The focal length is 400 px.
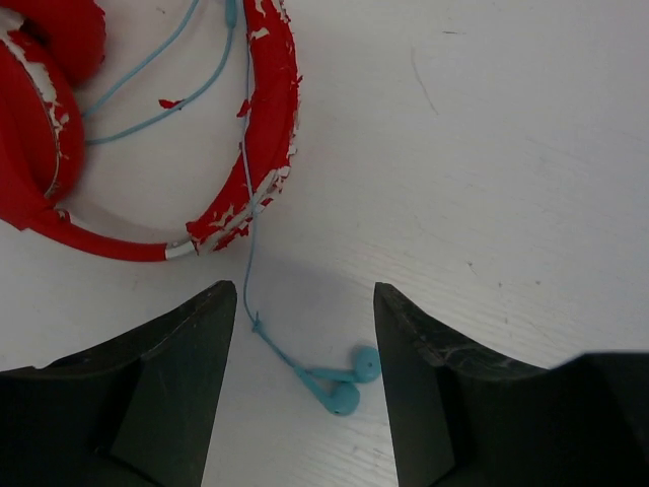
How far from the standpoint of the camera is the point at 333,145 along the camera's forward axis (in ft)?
0.730

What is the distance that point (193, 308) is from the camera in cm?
11.4

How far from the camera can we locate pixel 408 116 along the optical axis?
0.731 ft

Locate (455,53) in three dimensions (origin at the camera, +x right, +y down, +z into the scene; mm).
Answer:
(79, -111, 225)

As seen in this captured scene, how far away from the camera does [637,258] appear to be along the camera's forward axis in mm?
213

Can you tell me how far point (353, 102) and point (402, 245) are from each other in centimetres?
8.4

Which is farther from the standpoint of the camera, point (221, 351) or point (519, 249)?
point (519, 249)

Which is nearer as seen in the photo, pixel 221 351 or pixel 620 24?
pixel 221 351

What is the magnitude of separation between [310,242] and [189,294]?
7.2 cm

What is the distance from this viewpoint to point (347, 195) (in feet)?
0.722

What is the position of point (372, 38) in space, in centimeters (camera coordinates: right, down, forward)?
(3.2, -12.0, 22.7)

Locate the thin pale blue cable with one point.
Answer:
(251, 242)

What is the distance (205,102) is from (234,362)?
14.6cm

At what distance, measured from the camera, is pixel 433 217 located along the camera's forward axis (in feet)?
0.714

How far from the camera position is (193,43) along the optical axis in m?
0.229

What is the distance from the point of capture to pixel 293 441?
210 mm

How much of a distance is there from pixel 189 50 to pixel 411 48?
5.04 inches
